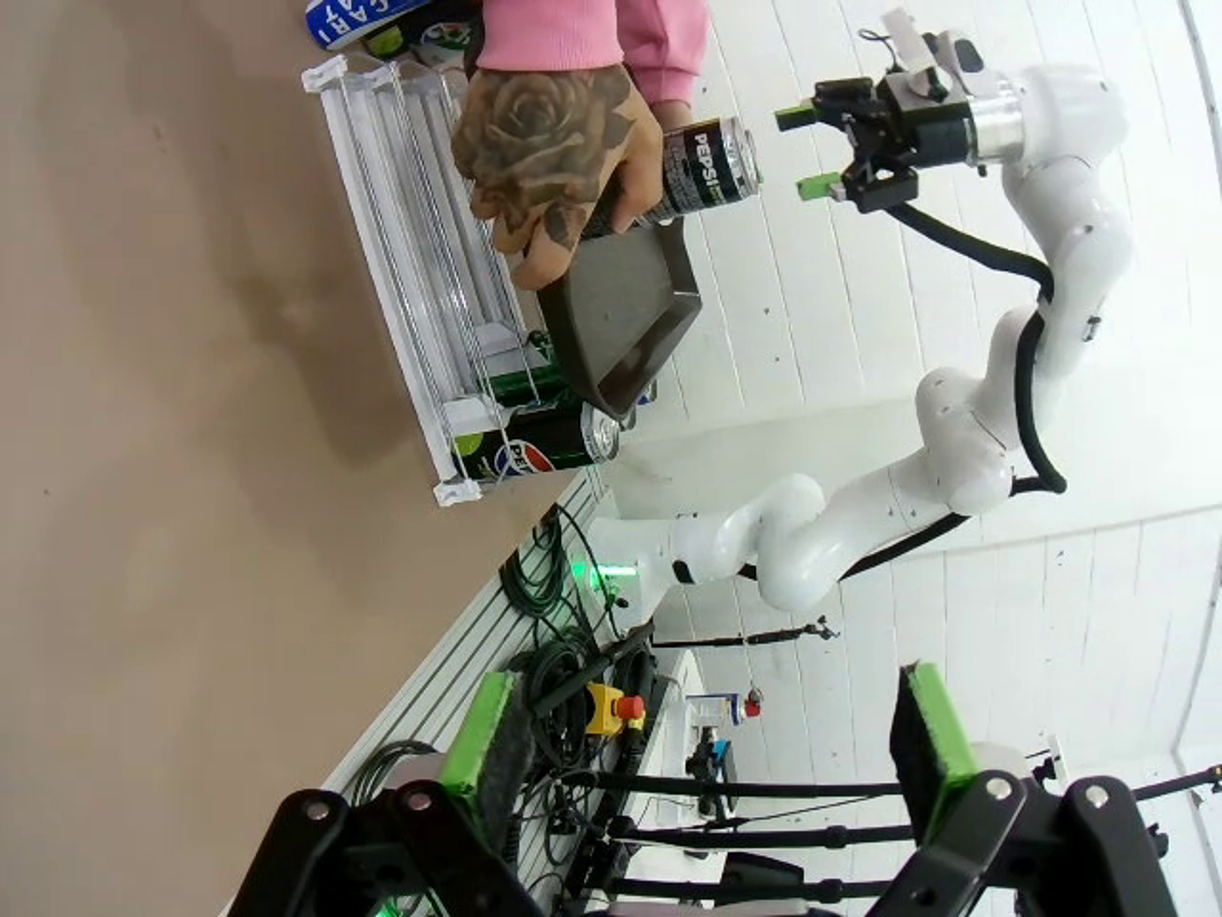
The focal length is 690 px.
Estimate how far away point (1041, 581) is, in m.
1.972
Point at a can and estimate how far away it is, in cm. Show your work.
Pixel: (566, 434)
Edges: (458, 454), (617, 425)
Apparent span = √((617 − 458)² + (454 − 425)²) = 162 px
Physical span ≈ 13.6 cm
Depth = focal length × physical span ÷ apparent span = 690 × 13.6 ÷ 162 = 57.9 cm
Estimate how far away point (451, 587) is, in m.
0.574
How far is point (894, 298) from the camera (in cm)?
180.8
